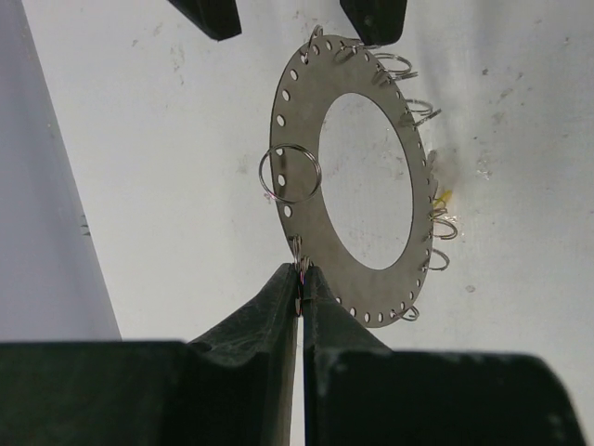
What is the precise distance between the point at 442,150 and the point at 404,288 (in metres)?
0.142

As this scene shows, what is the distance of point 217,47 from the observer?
366mm

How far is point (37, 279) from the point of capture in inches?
20.41

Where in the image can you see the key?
(441,197)

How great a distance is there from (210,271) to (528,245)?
316 millimetres

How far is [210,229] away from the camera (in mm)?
434

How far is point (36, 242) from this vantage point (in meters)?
0.520

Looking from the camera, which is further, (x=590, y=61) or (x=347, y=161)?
(x=347, y=161)

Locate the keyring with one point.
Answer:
(395,64)

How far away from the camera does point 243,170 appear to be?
0.391m

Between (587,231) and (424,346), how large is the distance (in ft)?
0.529

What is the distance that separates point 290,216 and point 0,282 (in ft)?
1.597

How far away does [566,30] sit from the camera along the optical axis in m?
0.245

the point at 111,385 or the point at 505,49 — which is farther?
the point at 505,49

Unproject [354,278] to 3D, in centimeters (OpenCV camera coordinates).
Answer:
(2.7, 2.6, 18.7)

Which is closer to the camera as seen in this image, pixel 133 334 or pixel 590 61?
pixel 590 61

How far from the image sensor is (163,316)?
0.511m

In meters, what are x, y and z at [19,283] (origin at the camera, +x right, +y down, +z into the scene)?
(-0.338, 0.074, 0.501)

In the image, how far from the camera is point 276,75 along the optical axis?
1.140 ft
